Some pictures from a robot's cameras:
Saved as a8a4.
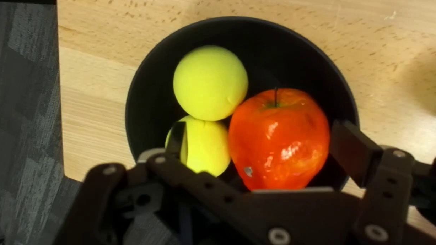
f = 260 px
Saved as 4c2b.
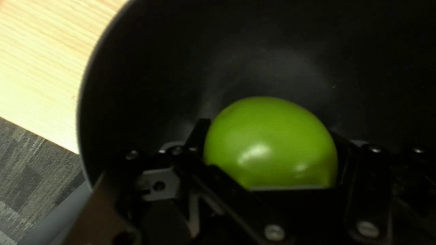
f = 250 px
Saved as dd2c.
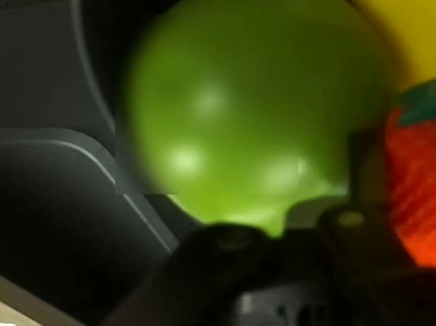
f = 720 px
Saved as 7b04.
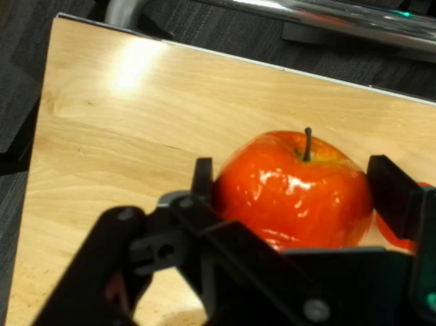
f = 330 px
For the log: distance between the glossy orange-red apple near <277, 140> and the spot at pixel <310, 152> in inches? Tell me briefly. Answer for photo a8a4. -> approx 0.9 inches
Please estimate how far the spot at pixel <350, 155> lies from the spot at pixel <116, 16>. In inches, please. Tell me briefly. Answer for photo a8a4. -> The distance is about 9.7 inches.
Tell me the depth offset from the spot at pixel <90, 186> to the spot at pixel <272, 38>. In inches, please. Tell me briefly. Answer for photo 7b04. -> The spot at pixel <272, 38> sits 26.7 inches further back.
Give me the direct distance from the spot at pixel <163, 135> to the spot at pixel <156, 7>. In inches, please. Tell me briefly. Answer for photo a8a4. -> About 4.8 inches, straight-line.
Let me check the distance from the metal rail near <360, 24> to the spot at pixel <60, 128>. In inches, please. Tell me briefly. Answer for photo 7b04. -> 10.4 inches
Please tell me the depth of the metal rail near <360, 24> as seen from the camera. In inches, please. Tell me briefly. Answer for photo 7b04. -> It's 10.3 inches away.
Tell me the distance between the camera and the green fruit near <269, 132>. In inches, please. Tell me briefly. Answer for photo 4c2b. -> About 4.6 inches.
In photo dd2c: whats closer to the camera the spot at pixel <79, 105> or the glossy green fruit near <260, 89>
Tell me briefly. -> Closer: the glossy green fruit near <260, 89>
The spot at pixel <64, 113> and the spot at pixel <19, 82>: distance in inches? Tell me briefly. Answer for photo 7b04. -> Somewhere around 40.3 inches.
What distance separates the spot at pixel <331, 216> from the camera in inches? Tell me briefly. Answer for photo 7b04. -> 5.1 inches, roughly.
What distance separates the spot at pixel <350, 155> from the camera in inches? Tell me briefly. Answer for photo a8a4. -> That's 5.4 inches.
